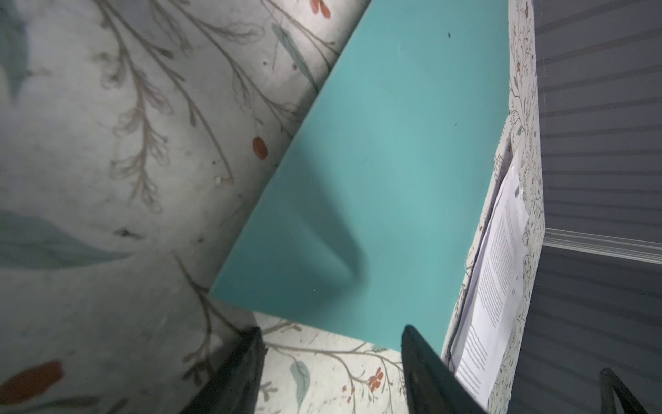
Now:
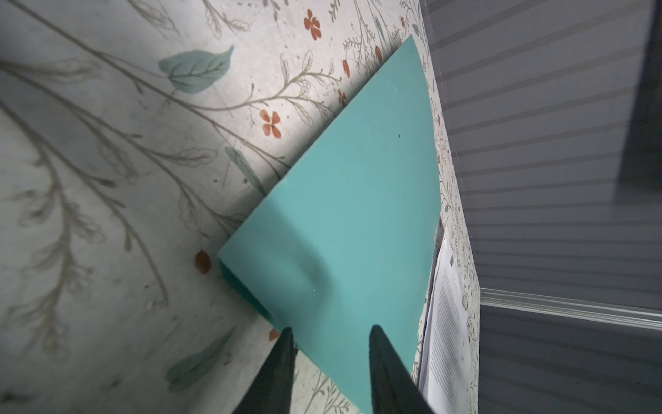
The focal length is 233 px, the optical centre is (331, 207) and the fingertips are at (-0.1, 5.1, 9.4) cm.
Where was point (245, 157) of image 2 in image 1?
[293, 38]
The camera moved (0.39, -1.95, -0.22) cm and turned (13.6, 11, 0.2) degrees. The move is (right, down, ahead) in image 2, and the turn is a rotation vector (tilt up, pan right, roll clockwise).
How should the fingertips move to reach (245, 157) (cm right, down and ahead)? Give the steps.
Match in image 1: (293, 38)
Lens distortion: small, but non-square pixels can throw off triangulation
Estimated depth ≈ 10.5 cm
Right of the camera ≈ -3.9 cm
Down from the camera ≈ -2.1 cm
From the fingertips = (right, down, depth) - fingertips = (-3.9, -2.1, 10.5) - (-0.1, 5.1, 9.4) = (-3.8, -7.2, 1.1) cm
Between the fingers? no
